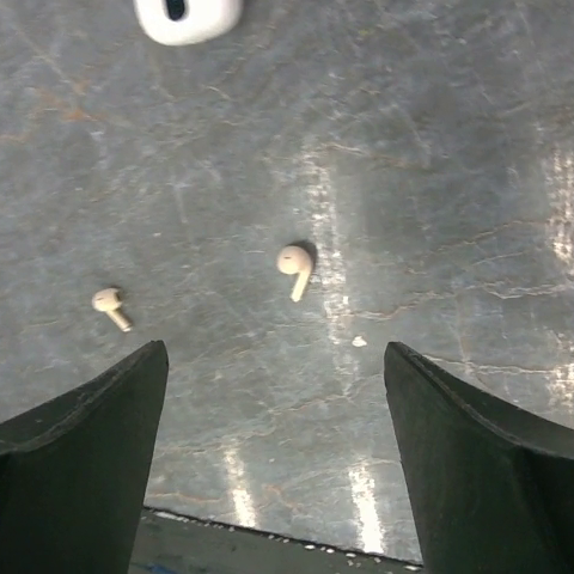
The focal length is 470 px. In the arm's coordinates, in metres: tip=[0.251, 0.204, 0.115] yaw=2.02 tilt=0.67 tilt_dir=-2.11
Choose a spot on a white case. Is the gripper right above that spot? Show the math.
White case: pixel (207, 18)
Spot straight below the gripper: (358, 269)
Error right in the picture ≈ -0.069 m
Error up in the picture ≈ 0.118 m
Picture right, in the arm's axes = (cos(yaw), sin(yaw)) = (cos(2.02), sin(2.02)) = (-0.434, 0.901)
Picture up, in the arm's axes = (-sin(yaw), cos(yaw)) = (-0.901, -0.434)
Move = error right * picture right + error up * picture up = -0.069 * (-0.434, 0.901) + 0.118 * (-0.901, -0.434) = (-0.076, -0.113) m
New position = tip + move = (0.251, 0.204) + (-0.076, -0.113) = (0.175, 0.091) m
Length of the move = sqrt((-0.076)^2 + (-0.113)^2) = 0.136 m
Lined up (within 0.02 m)? 0.136 >= 0.02, so no
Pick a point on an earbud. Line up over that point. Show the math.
Earbud: pixel (295, 262)
Spot straight below the gripper: (358, 269)
Error right in the picture ≈ -0.029 m
Error up in the picture ≈ 0.004 m
Picture right, in the arm's axes = (cos(yaw), sin(yaw)) = (cos(2.02), sin(2.02)) = (-0.434, 0.901)
Picture up, in the arm's axes = (-sin(yaw), cos(yaw)) = (-0.901, -0.434)
Move = error right * picture right + error up * picture up = -0.029 * (-0.434, 0.901) + 0.004 * (-0.901, -0.434) = (0.009, -0.028) m
New position = tip + move = (0.251, 0.204) + (0.009, -0.028) = (0.260, 0.176) m
Length of the move = sqrt(0.009^2 + (-0.028)^2) = 0.029 m
Lined up before the move (within 0.02 m)? 0.029 >= 0.02, so no
